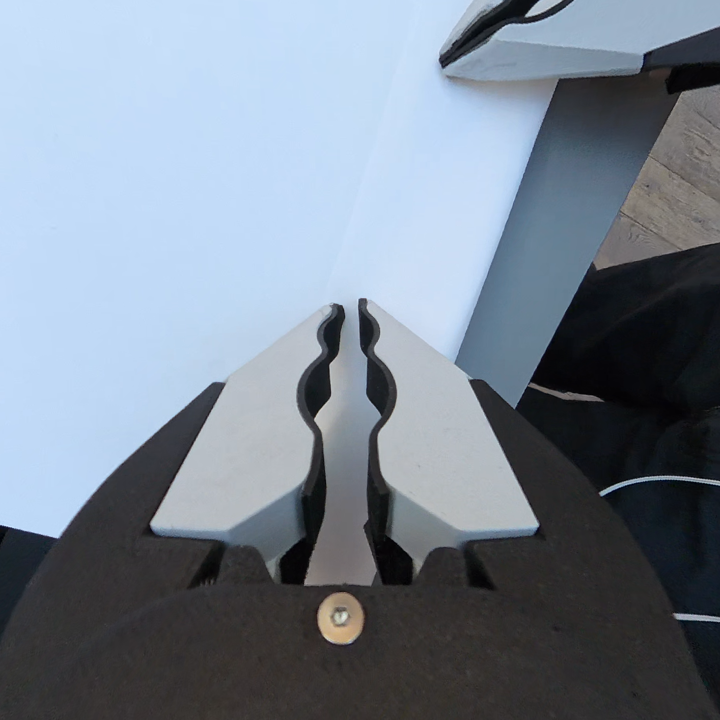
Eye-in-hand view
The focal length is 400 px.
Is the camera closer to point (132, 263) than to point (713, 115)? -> yes
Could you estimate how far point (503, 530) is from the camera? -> 2.6 inches
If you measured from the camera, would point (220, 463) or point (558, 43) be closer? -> point (220, 463)
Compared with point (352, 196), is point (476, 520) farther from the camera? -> no
